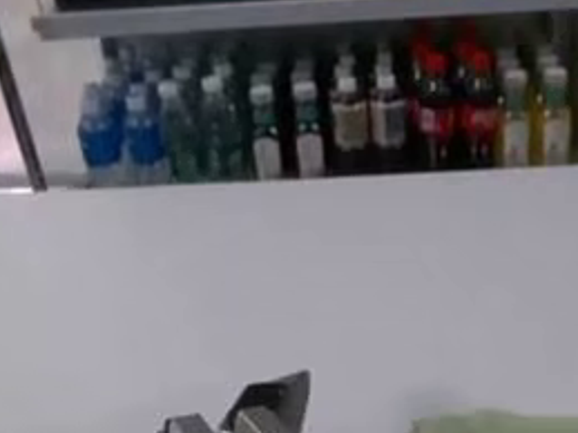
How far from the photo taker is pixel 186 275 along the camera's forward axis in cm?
37.5

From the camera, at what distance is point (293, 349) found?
1.032 feet

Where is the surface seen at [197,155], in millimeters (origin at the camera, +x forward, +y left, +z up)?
(1337, 154, 108)

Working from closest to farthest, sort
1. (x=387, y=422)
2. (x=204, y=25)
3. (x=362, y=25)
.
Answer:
(x=387, y=422) → (x=204, y=25) → (x=362, y=25)

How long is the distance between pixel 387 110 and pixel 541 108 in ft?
0.892

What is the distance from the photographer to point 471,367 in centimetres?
29.0

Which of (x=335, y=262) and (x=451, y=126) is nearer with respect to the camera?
(x=335, y=262)

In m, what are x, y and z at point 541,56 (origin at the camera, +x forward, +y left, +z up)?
(1.275, -0.455, 0.288)

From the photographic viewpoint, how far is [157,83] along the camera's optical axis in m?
1.367

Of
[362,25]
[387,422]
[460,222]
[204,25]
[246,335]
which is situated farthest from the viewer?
[362,25]

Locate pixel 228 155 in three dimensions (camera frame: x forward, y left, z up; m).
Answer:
(1.332, 0.100, 0.108)

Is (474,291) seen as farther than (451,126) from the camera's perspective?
No

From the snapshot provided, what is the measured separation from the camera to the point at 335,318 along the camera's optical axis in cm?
33.0

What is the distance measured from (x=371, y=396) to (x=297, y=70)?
3.745 ft

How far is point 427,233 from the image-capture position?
0.382 meters

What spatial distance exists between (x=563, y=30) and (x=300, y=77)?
1.627 ft

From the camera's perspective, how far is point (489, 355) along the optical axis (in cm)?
29.4

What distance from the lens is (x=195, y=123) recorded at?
1317 mm

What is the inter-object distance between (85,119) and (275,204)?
0.974m

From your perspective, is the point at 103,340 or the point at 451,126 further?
the point at 451,126

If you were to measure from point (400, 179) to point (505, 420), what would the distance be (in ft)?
0.655

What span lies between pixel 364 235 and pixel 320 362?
10.0 centimetres

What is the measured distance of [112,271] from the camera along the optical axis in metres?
0.388
